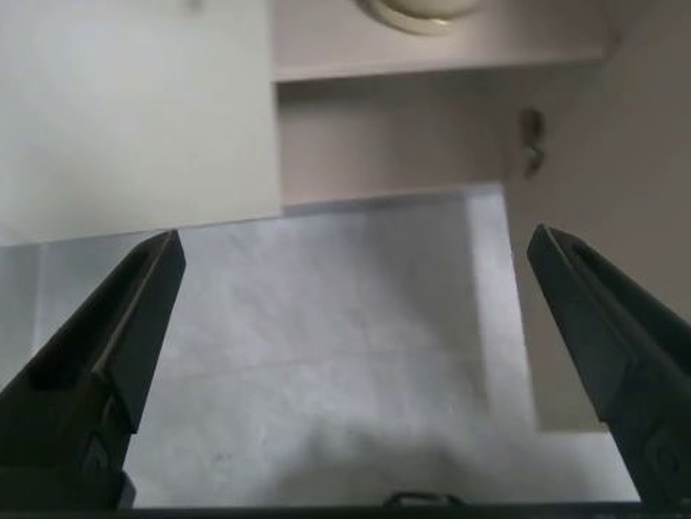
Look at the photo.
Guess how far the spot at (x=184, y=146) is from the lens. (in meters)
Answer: Looks like 0.543m.
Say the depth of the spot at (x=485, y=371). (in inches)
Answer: Close to 33.6in.
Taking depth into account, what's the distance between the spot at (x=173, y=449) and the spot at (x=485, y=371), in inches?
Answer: Somewhere around 22.2in.
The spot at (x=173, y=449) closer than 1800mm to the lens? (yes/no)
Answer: Yes
